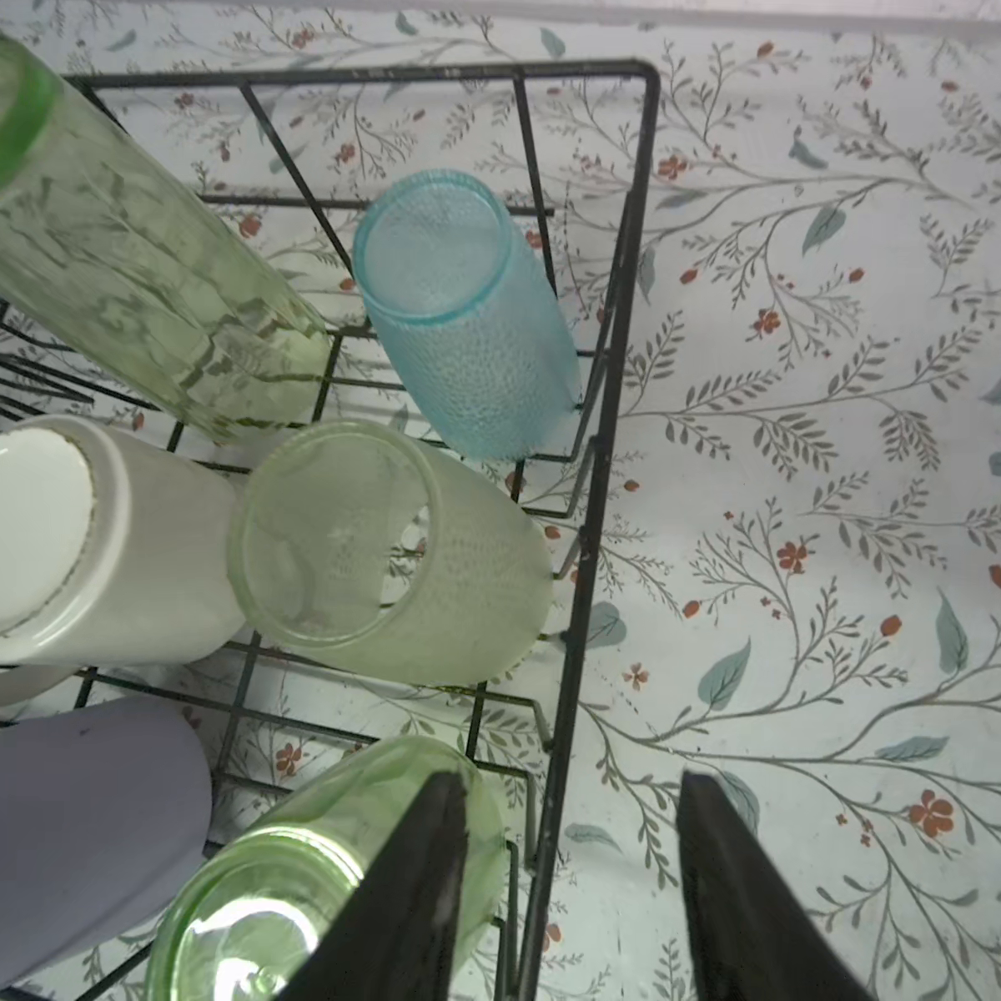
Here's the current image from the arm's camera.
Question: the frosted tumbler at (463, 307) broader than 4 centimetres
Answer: Yes.

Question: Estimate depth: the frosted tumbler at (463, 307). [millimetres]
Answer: Approximately 172 millimetres.

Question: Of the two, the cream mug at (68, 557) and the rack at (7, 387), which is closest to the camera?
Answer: The cream mug.

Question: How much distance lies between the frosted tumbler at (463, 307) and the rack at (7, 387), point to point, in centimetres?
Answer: Approximately 36.5 centimetres.

